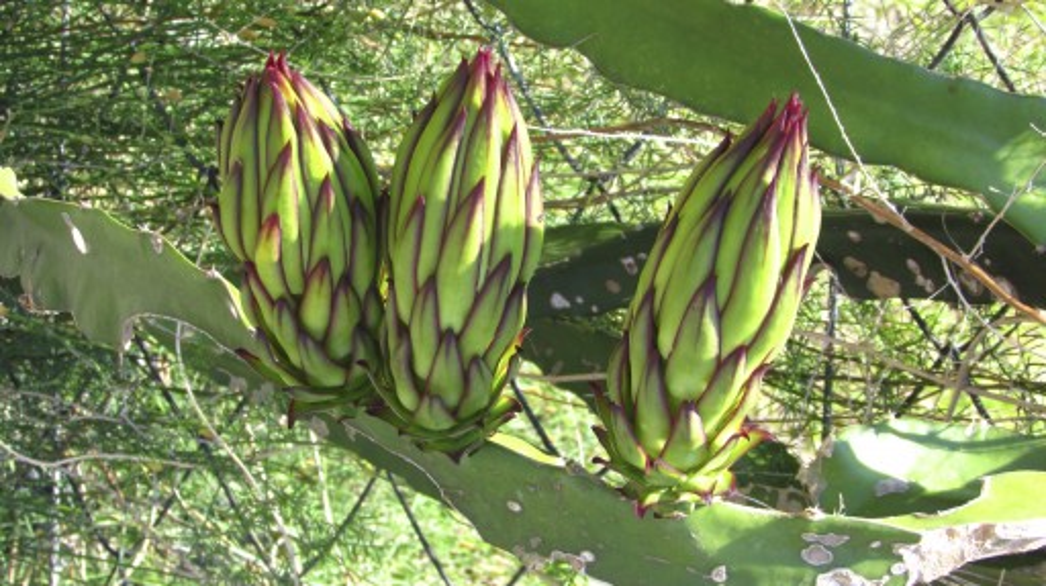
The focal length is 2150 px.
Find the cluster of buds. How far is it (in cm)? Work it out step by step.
Position in the image: (477, 262)
Edge pixels: (215, 213), (787, 335)
Size in pixels = sqrt((787 - 215)^2 + (335 - 213)^2) = 585 px
Real size: about 14.5 cm
Depth = focal length * real size / size in pixels = 2150 * 14.5 / 585 = 53.3 cm
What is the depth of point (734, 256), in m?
0.50
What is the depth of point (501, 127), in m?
0.52
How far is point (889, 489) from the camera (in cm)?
65.6
